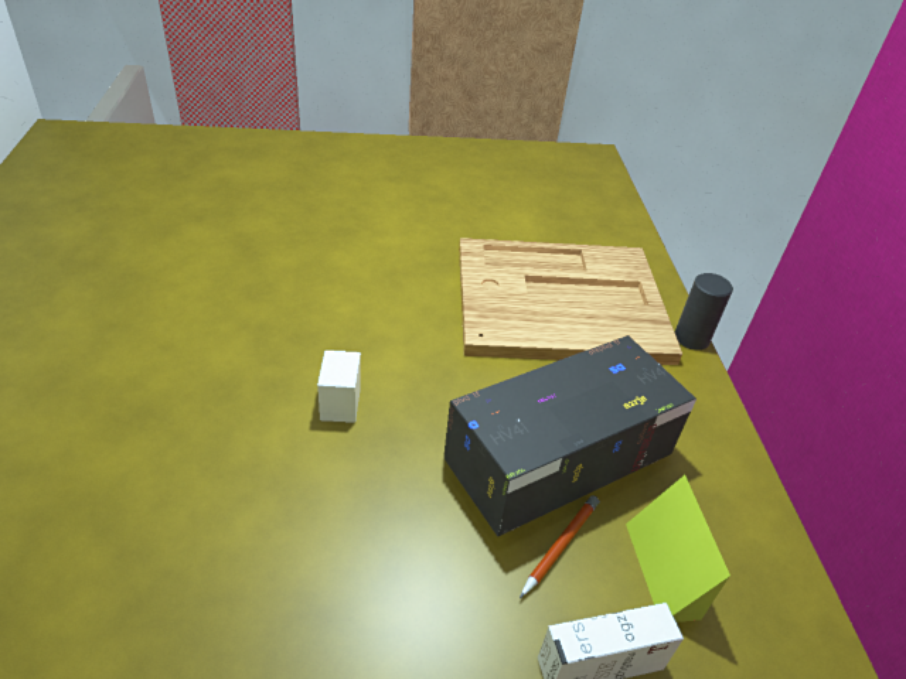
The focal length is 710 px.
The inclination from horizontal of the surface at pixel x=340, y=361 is 0°.
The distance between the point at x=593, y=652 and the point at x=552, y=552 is 4 inches.
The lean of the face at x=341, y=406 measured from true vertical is 0°.
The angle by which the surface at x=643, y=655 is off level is 90°.
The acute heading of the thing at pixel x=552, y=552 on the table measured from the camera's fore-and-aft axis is 33°.
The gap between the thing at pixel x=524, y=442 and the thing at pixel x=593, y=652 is 3 inches.
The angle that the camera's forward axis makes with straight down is 48°.
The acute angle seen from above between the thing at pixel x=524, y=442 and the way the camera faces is 56°.
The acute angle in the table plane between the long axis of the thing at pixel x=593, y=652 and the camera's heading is 73°.
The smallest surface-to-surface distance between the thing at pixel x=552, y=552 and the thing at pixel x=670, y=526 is 1 inch.
